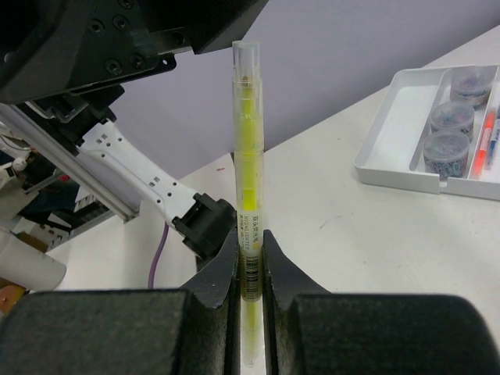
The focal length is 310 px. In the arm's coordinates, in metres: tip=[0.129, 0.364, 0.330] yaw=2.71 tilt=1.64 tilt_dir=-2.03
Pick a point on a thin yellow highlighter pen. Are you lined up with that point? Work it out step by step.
Thin yellow highlighter pen: pixel (247, 82)
Going straight down, the gripper lands: below the image
Error right in the image ≈ 0.032 m
Error up in the image ≈ -0.007 m (measured in the arm's xy plane; from this camera angle, the point appears above the landing spot)
Image right, in the arm's axes = (cos(yaw), sin(yaw)) = (cos(2.71), sin(2.71)) = (-0.908, 0.418)
Image up, in the arm's axes = (-sin(yaw), cos(yaw)) = (-0.418, -0.908)
Move = error right × image right + error up × image up = 0.032 × (-0.908, 0.418) + (-0.007) × (-0.418, -0.908) = (-0.026, 0.020) m
Goal = tip + move = (0.129, 0.364) + (-0.026, 0.020) = (0.103, 0.384) m
Distance to move = √((-0.026)² + 0.020²) = 0.033 m
Lined up (within 0.02 m)? 0.033 ≥ 0.02, so no
